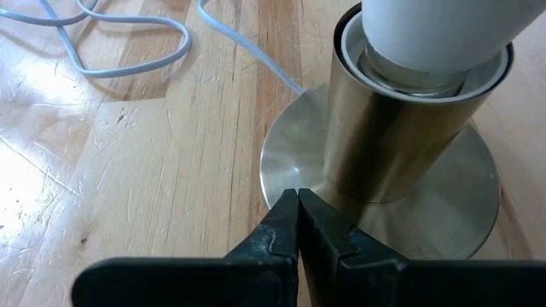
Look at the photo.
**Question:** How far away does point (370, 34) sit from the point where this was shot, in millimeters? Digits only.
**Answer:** 68

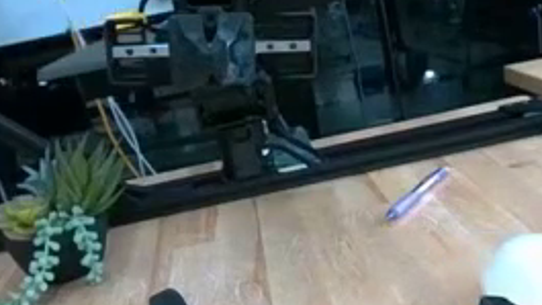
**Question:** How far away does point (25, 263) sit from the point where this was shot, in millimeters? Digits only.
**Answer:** 623

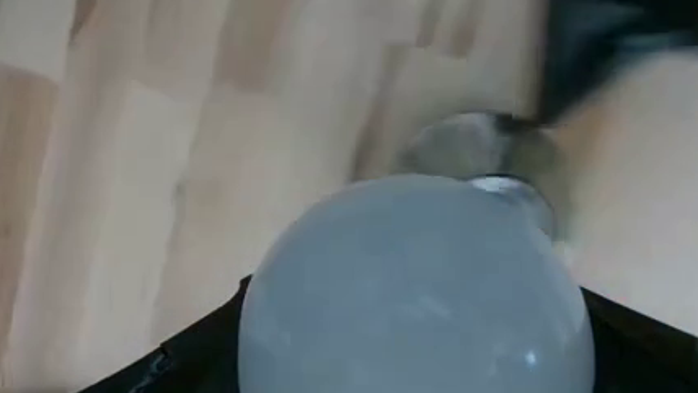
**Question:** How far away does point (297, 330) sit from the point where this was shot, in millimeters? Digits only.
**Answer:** 78

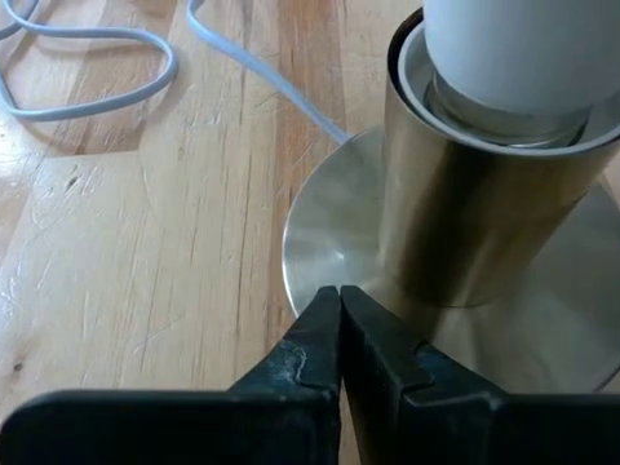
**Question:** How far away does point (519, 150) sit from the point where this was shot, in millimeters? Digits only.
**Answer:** 66

